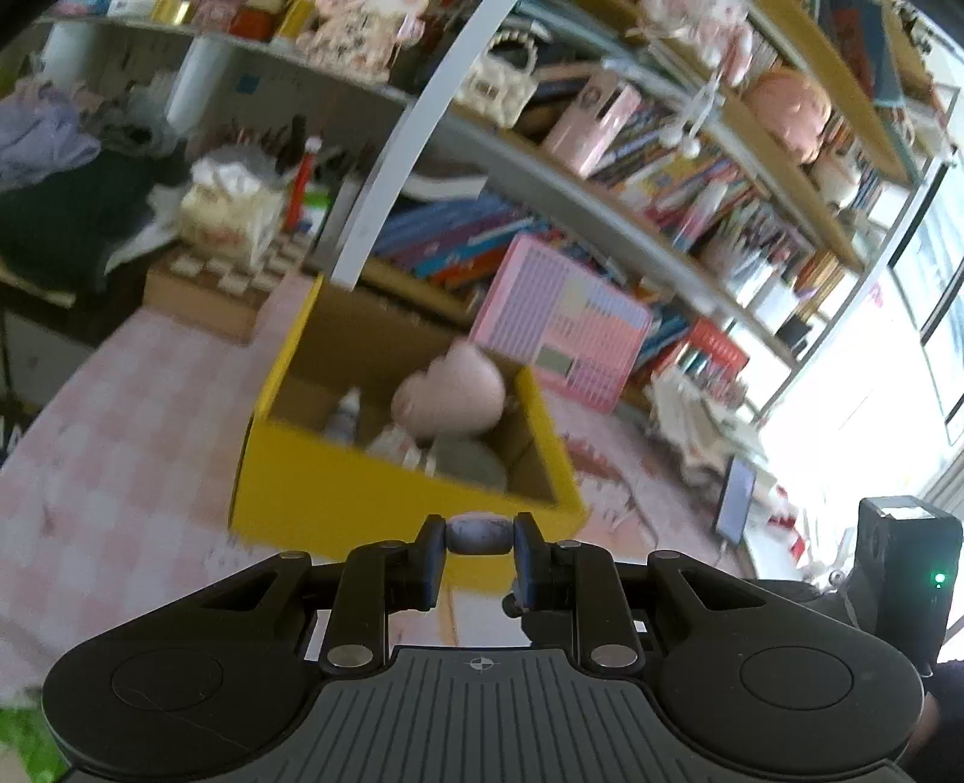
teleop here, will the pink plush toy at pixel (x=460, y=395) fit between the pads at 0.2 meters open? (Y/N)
Y
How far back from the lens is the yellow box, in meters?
0.262
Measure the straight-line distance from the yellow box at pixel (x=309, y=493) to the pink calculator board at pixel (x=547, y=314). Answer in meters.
0.563
